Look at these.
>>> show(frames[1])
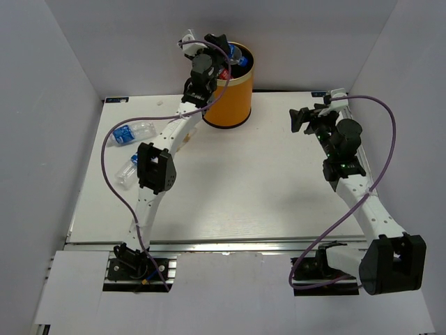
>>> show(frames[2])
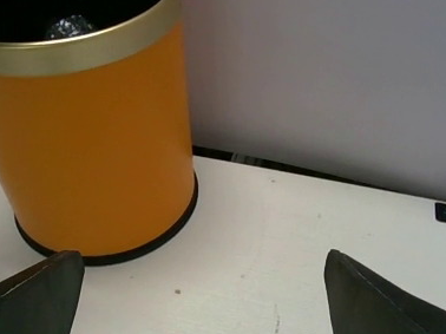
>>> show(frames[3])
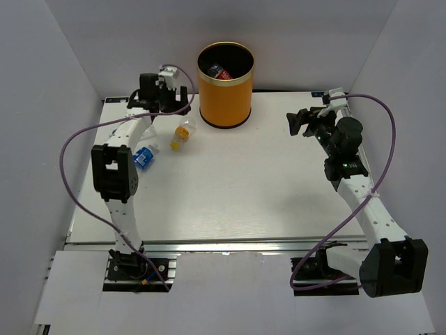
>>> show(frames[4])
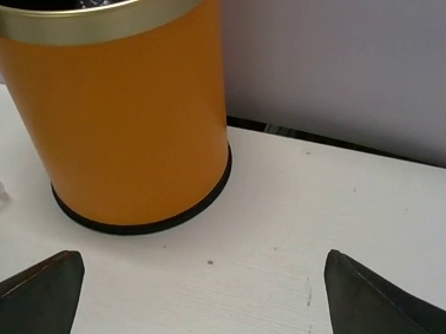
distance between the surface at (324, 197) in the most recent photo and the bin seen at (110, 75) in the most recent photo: 0.29 meters
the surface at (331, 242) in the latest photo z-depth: 0.51 meters
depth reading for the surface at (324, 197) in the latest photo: 0.55 meters
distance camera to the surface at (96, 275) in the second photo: 0.50 meters
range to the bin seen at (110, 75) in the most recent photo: 0.39 meters
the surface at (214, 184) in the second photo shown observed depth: 0.61 meters
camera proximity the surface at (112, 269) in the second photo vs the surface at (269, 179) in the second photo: the surface at (112, 269) in the second photo
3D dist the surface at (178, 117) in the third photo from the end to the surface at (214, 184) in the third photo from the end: 0.15 meters
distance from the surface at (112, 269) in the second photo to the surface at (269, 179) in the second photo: 0.24 meters
